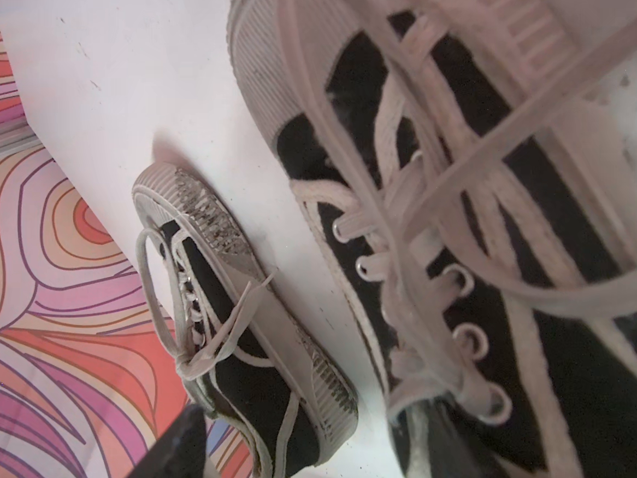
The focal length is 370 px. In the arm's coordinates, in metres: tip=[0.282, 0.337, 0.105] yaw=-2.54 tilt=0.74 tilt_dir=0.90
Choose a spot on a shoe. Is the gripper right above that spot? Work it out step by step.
Shoe: at (263, 381)
Where the gripper would land: (475, 233)
Offset right in the image: about -0.090 m
Offset up in the image: about -0.143 m
Image right, in the arm's axes = (cos(yaw), sin(yaw)) = (cos(-2.54), sin(-2.54)) = (-0.824, -0.566)
Image up, in the arm's axes = (-sin(yaw), cos(yaw)) = (0.566, -0.824)
Move = offset right * image right + offset up * image up = -0.090 * (-0.824, -0.566) + (-0.143) * (0.566, -0.824) = (-0.007, 0.169) m
Goal = tip + move = (0.282, 0.337) + (-0.007, 0.169) = (0.275, 0.506) m
Length of the move = sqrt((-0.007)^2 + 0.169^2) = 0.169 m
Lined up (within 0.02 m)? 0.169 >= 0.02, so no
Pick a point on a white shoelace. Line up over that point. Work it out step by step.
White shoelace: at (193, 360)
Where the gripper would land: (475, 233)
Offset right in the image: about -0.132 m
Offset up in the image: about -0.134 m
Image right, in the arm's axes = (cos(yaw), sin(yaw)) = (cos(-2.54), sin(-2.54)) = (-0.824, -0.566)
Image up, in the arm's axes = (-sin(yaw), cos(yaw)) = (0.566, -0.824)
Move = offset right * image right + offset up * image up = -0.132 * (-0.824, -0.566) + (-0.134) * (0.566, -0.824) = (0.033, 0.185) m
Goal = tip + move = (0.282, 0.337) + (0.033, 0.185) = (0.315, 0.522) m
Length of the move = sqrt(0.033^2 + 0.185^2) = 0.188 m
Lined up to begin with (within 0.02 m)? 0.188 >= 0.02, so no
